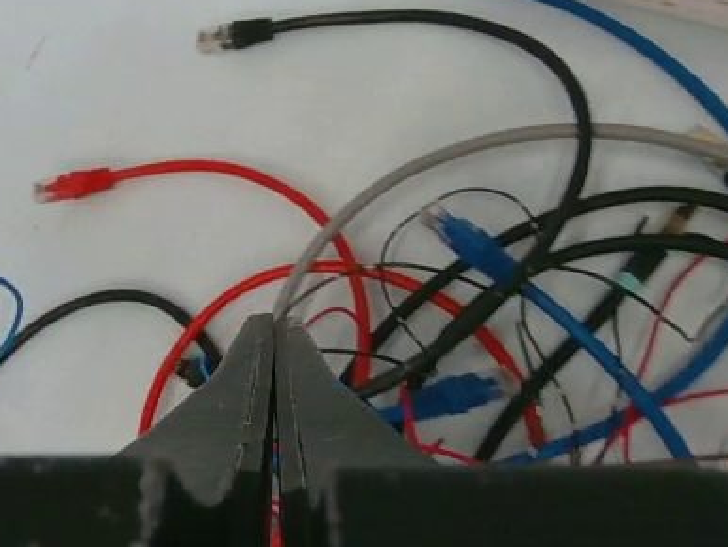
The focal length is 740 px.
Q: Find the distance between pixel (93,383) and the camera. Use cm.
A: Close to 34.8 cm.
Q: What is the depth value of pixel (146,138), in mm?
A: About 388 mm.
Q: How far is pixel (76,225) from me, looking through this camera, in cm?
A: Approximately 38.2 cm.
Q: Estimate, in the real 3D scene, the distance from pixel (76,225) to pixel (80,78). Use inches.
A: My estimate is 3.8 in.
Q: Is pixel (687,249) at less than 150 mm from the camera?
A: No.
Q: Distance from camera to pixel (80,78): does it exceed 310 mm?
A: Yes.
